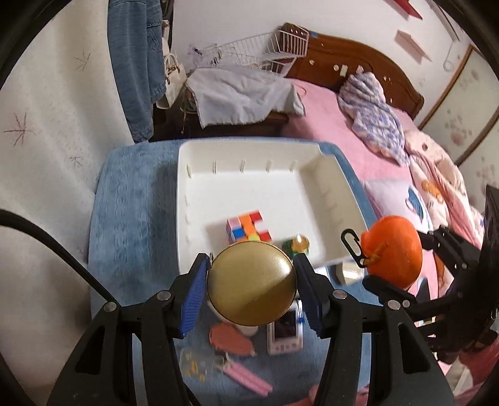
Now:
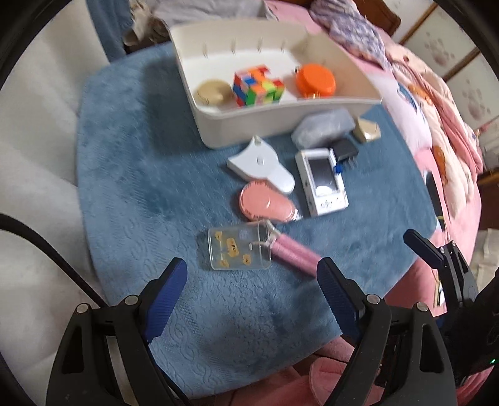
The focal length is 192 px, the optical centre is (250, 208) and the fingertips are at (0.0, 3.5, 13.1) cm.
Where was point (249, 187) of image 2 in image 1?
[219, 326]
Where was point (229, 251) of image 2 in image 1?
[192, 368]
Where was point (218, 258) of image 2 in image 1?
[184, 369]
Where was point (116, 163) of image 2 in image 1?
[121, 266]
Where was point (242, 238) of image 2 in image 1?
[201, 365]
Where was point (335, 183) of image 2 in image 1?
[295, 331]
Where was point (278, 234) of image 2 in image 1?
[232, 364]
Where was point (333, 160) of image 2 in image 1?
[299, 312]
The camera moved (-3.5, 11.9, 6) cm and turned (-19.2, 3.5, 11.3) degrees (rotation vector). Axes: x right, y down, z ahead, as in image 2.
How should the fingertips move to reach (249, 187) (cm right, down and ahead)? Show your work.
Same point in image 1: (219, 326)
Lens distortion: too large to triangulate
Depth: about 22.6 cm
Right of the camera = (x - centre x) * depth / focal length = (249 - 250) * 22.6 / 192 = -0.1 cm
Down from the camera = (y - centre y) * depth / focal length = (187 - 208) * 22.6 / 192 = -2.5 cm
Offset = (right, down, depth) - fingertips = (-0.1, -2.5, 22.6) - (0.0, 3.5, 13.1) = (-0.1, -6.0, 9.5) cm
Would closing now pinch that exact spot? no
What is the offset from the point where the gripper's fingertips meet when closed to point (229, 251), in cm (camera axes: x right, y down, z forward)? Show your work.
Same point in image 1: (192, 368)
Lens distortion: too large to triangulate
Depth: about 21.1 cm
Right of the camera = (x - centre x) * depth / focal length = (229 - 250) * 21.1 / 192 = -2.3 cm
Down from the camera = (y - centre y) * depth / focal length = (251 - 208) * 21.1 / 192 = 4.7 cm
Offset = (right, down, depth) - fingertips = (-2.3, 4.7, 21.1) - (0.0, 3.5, 13.1) = (-2.3, 1.2, 8.0) cm
Would closing now pinch that exact spot? no
